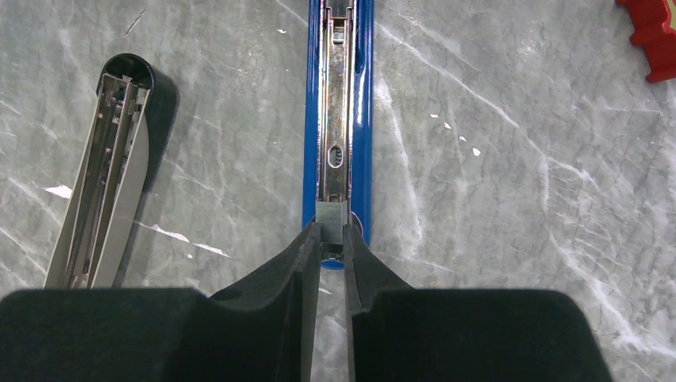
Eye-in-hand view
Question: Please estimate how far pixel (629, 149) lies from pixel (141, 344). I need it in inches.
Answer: About 8.9 in, straight-line.

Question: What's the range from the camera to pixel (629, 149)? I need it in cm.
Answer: 17.9 cm.

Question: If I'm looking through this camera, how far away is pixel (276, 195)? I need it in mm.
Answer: Pixel (276, 195) sits about 190 mm away.

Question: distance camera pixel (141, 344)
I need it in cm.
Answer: I'd say 3.0 cm.

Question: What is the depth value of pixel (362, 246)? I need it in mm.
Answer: Around 114 mm.

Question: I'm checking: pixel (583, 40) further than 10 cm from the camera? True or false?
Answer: true

